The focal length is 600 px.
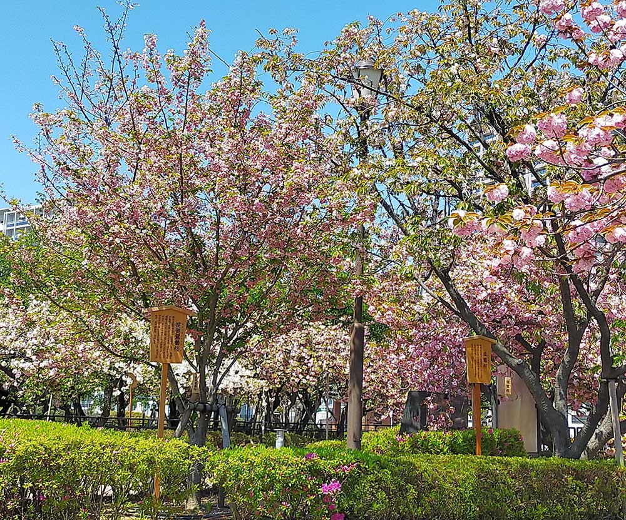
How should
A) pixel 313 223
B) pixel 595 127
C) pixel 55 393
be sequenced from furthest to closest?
pixel 55 393 > pixel 313 223 > pixel 595 127

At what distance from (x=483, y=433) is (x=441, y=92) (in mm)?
5684

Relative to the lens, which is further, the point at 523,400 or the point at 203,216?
the point at 523,400

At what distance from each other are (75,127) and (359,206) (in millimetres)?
4195

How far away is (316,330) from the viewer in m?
18.4

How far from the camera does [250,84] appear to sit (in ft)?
27.2

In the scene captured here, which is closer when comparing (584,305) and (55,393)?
(584,305)

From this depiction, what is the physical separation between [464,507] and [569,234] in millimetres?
3264

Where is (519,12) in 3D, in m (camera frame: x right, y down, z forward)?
(2.98, -3.57, 8.72)

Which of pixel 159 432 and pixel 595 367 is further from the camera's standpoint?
pixel 595 367

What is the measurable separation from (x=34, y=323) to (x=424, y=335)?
855 cm

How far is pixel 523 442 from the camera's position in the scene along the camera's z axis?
36.9ft

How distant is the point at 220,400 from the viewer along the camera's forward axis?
1002cm

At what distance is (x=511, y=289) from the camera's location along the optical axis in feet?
35.9

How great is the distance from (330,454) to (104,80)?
21.2ft

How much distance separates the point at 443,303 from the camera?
30.4 feet

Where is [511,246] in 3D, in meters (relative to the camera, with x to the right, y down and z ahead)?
(1.50, -0.10, 4.55)

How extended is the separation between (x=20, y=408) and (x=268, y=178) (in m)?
17.1

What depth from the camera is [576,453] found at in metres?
8.32

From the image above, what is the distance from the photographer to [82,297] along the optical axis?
30.8ft

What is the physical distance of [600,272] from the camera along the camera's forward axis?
876cm

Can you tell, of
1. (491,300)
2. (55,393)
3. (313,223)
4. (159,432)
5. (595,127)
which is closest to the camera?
(595,127)

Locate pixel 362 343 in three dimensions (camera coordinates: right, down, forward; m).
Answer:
(0.70, 1.18, 8.50)
